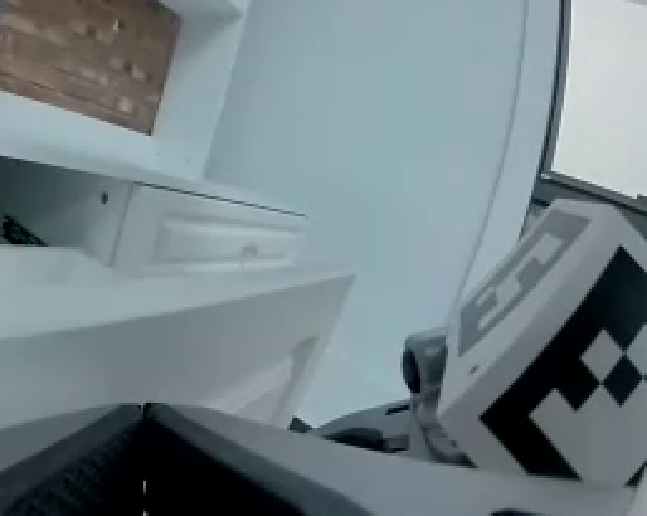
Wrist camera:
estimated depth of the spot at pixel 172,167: 112 centimetres
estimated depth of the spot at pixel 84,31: 83 centimetres
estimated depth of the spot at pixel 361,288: 137 centimetres
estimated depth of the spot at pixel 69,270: 38 centimetres
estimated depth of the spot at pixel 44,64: 75 centimetres
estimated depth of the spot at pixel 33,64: 72 centimetres
